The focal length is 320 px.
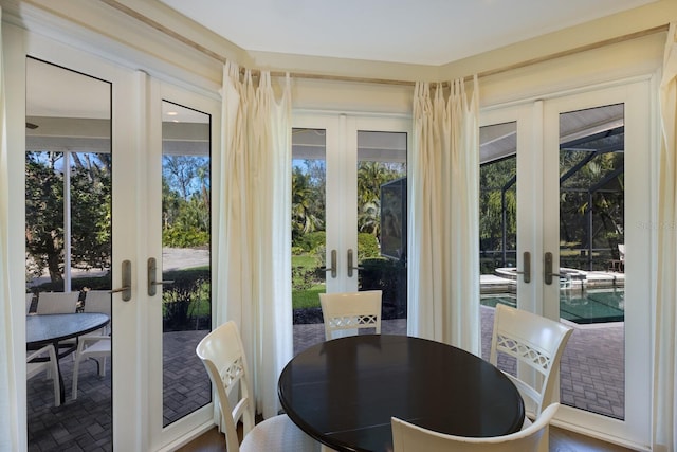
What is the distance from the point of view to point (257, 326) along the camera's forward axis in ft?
7.76

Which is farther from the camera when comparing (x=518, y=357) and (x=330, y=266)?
(x=330, y=266)

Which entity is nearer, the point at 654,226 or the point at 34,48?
the point at 34,48

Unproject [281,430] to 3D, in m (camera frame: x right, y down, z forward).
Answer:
(-0.26, 0.95, 1.47)

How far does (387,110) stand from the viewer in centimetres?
261

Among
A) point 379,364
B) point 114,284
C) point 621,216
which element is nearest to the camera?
point 379,364

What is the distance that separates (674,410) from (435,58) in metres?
2.76

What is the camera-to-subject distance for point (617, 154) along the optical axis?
2.12 meters

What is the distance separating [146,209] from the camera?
1.89m

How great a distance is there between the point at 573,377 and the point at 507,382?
58.9 inches

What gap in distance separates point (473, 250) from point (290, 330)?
5.05 ft

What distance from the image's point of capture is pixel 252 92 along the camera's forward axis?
7.54ft

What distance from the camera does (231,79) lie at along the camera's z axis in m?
2.20

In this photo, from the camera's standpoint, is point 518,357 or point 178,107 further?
point 178,107

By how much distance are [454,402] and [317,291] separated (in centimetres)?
162

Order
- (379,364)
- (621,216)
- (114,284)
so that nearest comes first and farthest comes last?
(379,364), (114,284), (621,216)

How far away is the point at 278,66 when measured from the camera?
2.43 meters

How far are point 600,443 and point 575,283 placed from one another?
1023 mm

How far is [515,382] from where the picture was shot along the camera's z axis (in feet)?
5.42

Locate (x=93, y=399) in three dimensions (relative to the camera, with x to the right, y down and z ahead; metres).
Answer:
(-1.35, 0.96, 1.75)

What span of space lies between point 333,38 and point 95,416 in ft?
9.17

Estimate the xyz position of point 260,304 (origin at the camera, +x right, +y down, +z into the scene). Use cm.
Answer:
(-57, 58, 233)

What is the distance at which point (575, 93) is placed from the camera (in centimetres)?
219
